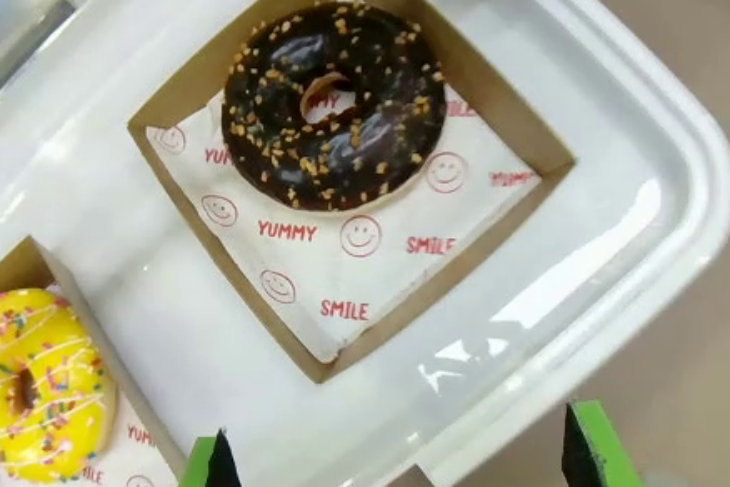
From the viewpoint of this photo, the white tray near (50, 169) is 28.5 centimeters away.
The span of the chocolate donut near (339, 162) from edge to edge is 8.8 centimeters.
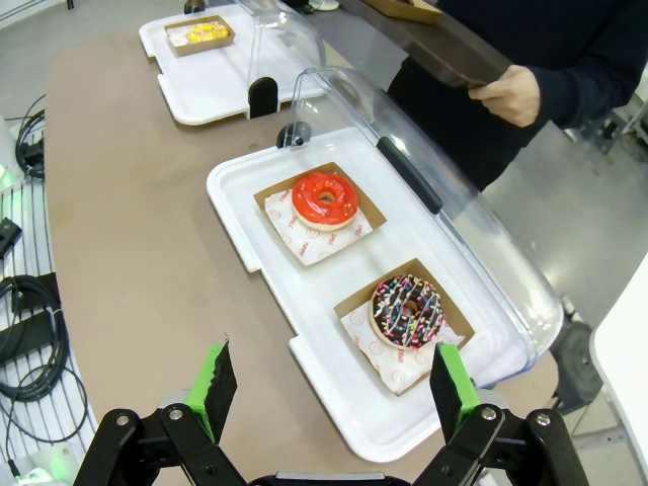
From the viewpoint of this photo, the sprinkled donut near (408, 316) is 42.8 centimeters away.
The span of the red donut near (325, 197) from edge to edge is 9.1 centimeters.
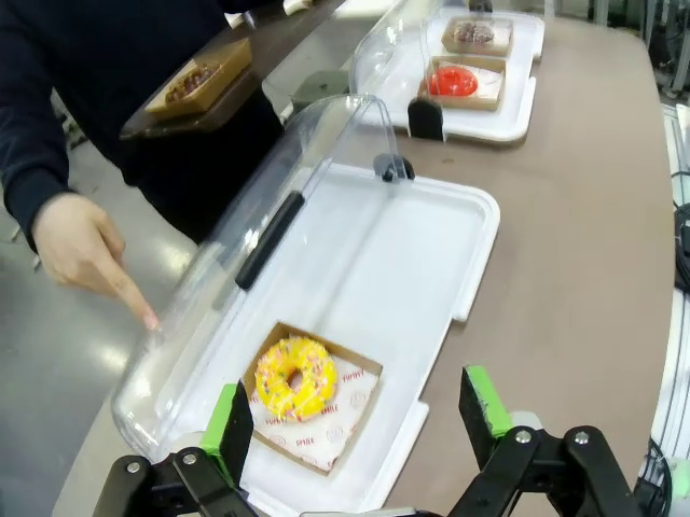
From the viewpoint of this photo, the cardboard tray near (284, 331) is 45.3 centimeters away.
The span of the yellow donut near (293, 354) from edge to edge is 8.9 centimeters.
